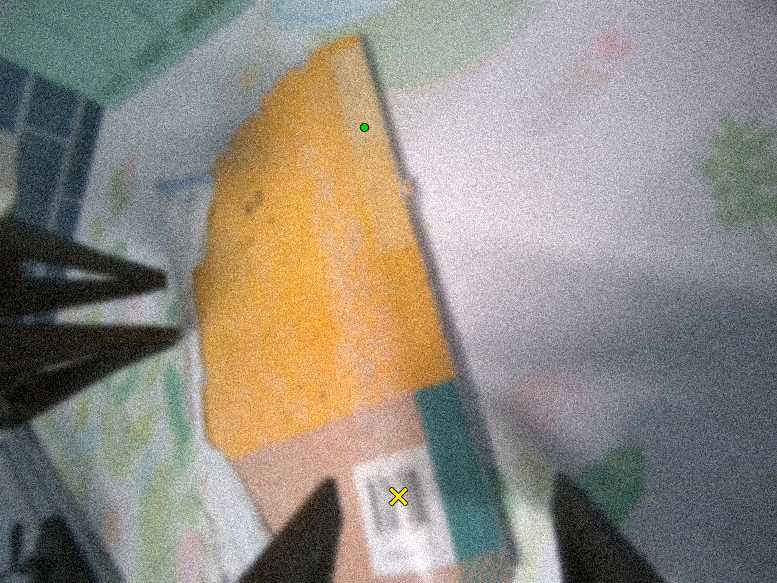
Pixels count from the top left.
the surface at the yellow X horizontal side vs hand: Left.
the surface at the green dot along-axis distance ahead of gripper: 13.3 cm.
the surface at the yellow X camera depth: 14.5 cm.
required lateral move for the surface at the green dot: Left.
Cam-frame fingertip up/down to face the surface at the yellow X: Down.
